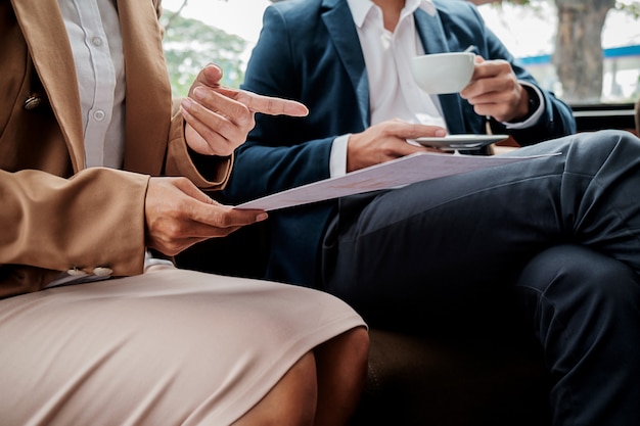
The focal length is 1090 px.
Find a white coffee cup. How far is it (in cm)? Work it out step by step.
Position in the image: (443, 72)
Edges: (413, 75), (472, 68)
Size in the image = √((472 − 413)² + (75 − 68)²) = 59 px
True size ≈ 7.4 cm
Depth = focal length × true size / size in the image = 1090 × 7.4 / 59 = 136.7 cm
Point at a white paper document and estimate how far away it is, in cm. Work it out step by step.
Position in the image: (382, 177)
Edges: (235, 207), (548, 155)
Size in the image = √((548 − 235)² + (207 − 155)²) = 317 px
True size ≈ 28.9 cm
Depth = focal length × true size / size in the image = 1090 × 28.9 / 317 = 99.4 cm
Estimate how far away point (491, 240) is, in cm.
120.6
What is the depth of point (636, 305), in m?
1.121
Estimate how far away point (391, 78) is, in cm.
160.0
